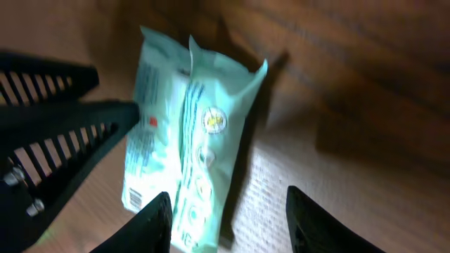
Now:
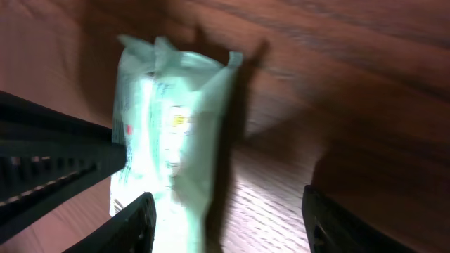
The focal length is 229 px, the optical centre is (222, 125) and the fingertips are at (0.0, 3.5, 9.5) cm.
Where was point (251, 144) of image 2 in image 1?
[270, 135]
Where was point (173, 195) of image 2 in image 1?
[198, 184]
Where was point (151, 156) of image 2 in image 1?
[177, 149]
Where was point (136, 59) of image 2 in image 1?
[160, 53]
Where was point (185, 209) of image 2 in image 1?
[210, 197]
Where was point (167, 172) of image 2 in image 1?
[192, 165]
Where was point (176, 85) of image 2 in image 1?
[209, 88]
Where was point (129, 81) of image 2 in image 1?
[158, 76]
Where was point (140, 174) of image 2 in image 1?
[161, 165]
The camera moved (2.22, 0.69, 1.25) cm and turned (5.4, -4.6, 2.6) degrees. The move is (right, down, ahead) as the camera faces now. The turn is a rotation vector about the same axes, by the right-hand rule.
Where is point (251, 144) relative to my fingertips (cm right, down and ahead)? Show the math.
In image 1: (270, 135)
Lens distortion: small
With the camera's turn undone = (270, 135) rotated by (-5.4, 4.6, -2.6) degrees = (291, 155)
Parallax in x = 291 - 251 = 40 px
Pixels from centre = 291 - 222 = 69 px
Depth = (focal length * move right - pixels from centre * move ahead) / parallax = (229 * 2.22 - 69 * 1.25) / 40 = (508.38 - 86.25) / 40 = 422.13 / 40 = 10.6 cm
Right of the camera = (x - centre x) * depth / focal length = (251 - 222) * 10.6 / 229 = 1.3 cm
Down from the camera = (y - centre y) * depth / focal length = (144 - 125) * 10.6 / 229 = 0.9 cm
Offset = (right, down, depth) - fingertips = (1.3, 0.9, 10.6) - (0.0, 3.5, 9.5) = (1.3, -2.6, 1.1) cm
Would the fingertips close on that exact spot? no
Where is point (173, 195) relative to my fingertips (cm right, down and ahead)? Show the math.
In image 1: (198, 184)
Lens distortion: small
With the camera's turn undone = (198, 184) rotated by (-5.4, 4.6, -2.6) degrees = (219, 208)
Parallax in x = 219 - 173 = 46 px
Pixels from centre = 219 - 222 = -3 px
Depth = (focal length * move right - pixels from centre * move ahead) / parallax = (229 * 2.22 - (-3) * 1.25) / 46 = (508.38 - (-3.75)) / 46 = 512.13 / 46 = 11.1 cm
Right of the camera = (x - centre x) * depth / focal length = (173 - 222) * 11.1 / 229 = -2.4 cm
Down from the camera = (y - centre y) * depth / focal length = (195 - 125) * 11.1 / 229 = 3.4 cm
Offset = (right, down, depth) - fingertips = (-2.4, 3.4, 11.1) - (0.0, 3.5, 9.5) = (-2.4, -0.1, 1.6) cm
Would the fingertips close on that exact spot? maybe
